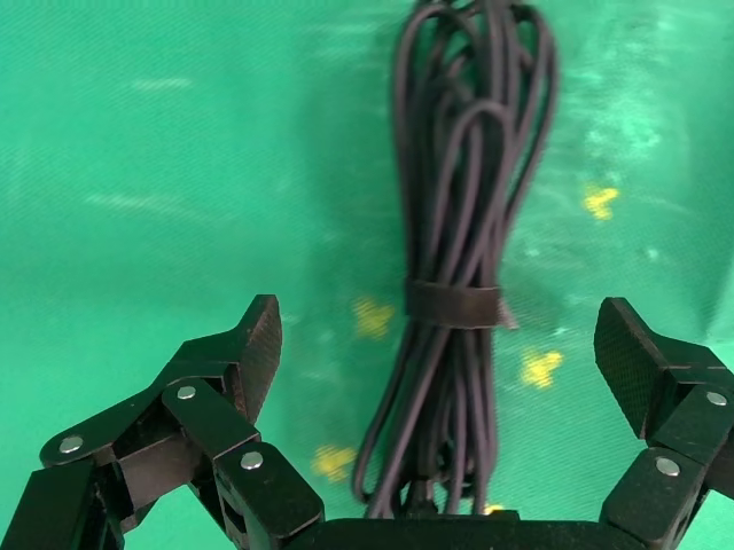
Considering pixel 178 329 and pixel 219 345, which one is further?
pixel 178 329

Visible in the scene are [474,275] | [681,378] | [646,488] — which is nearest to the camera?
[646,488]

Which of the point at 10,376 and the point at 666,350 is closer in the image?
the point at 666,350

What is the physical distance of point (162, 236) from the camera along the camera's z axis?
180mm

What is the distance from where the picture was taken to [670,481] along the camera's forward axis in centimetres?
7.5

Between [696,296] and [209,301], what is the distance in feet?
0.581

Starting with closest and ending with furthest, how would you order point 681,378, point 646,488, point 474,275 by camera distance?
point 646,488 < point 681,378 < point 474,275

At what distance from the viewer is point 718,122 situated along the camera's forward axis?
16.1 cm

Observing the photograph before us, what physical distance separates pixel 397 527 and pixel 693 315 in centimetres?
15.8

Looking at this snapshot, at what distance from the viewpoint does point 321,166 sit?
0.561 feet

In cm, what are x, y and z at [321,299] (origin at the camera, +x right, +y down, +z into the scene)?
(-1.6, 0.9, 17.9)

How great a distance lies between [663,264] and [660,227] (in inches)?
0.54

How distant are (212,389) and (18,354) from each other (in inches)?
4.68

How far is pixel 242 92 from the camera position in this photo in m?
0.169

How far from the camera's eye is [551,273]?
0.577 ft

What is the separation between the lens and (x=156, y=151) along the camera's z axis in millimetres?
175

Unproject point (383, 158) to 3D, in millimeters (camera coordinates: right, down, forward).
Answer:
(6, -39, 169)

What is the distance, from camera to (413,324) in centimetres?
16.4

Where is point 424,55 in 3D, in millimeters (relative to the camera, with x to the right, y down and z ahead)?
(19, -70, 157)

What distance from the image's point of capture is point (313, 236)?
0.575 feet

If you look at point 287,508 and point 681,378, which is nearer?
point 287,508

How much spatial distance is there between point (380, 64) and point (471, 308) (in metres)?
0.085
